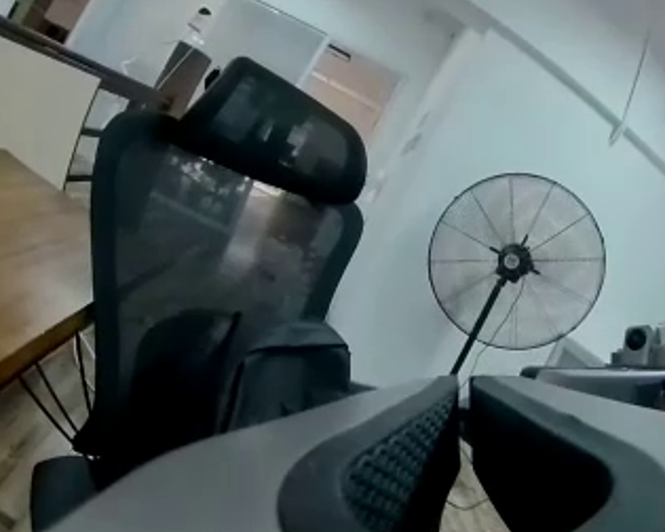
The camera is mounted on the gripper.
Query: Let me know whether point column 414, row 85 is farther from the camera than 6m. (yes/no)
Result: no
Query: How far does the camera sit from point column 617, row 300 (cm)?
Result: Maybe 148.8cm.
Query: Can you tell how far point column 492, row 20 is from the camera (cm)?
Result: The depth is 118.8cm.
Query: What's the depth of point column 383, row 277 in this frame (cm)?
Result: 154.3cm or so.
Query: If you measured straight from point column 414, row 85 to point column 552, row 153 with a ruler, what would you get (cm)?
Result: Straight line: 201.6cm.
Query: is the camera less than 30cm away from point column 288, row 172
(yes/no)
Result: no
